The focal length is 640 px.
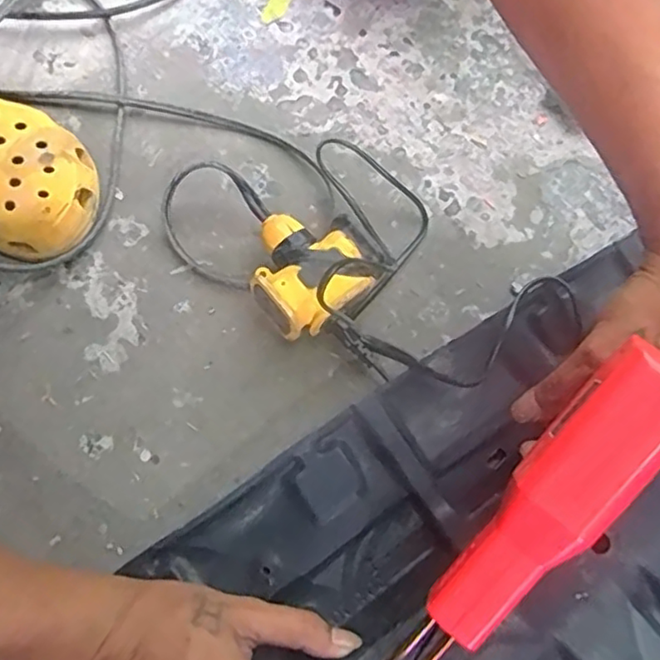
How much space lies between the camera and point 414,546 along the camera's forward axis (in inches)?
16.03

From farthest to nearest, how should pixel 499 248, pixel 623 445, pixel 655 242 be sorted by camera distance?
pixel 499 248
pixel 655 242
pixel 623 445

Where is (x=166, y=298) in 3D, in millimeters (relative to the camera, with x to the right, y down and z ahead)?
(-120, -23, 473)

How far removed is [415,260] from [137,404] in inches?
8.98

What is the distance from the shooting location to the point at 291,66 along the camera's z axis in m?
0.549

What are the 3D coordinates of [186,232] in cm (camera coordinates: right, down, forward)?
(-10.9, -7.5, 49.0)

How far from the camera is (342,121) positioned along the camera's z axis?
0.534 metres

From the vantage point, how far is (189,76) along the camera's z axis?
544 mm

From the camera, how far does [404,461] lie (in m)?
0.411

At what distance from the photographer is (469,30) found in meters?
0.568

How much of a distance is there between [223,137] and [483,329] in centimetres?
26.2

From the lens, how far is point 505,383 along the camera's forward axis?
42.6 centimetres

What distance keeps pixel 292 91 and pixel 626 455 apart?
399mm

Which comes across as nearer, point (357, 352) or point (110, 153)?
point (357, 352)

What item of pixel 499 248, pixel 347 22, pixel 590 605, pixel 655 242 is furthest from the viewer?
pixel 347 22

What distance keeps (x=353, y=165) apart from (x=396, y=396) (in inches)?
8.02

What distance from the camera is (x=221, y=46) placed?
55.5 centimetres

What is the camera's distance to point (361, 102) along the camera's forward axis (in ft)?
1.767

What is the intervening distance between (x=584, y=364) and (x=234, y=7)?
0.447 metres

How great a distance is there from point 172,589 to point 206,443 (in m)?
0.102

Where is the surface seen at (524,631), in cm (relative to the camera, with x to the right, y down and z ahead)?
(11.0, 17.1, 36.4)

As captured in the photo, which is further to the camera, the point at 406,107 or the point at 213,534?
the point at 406,107

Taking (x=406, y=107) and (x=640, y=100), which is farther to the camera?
(x=406, y=107)
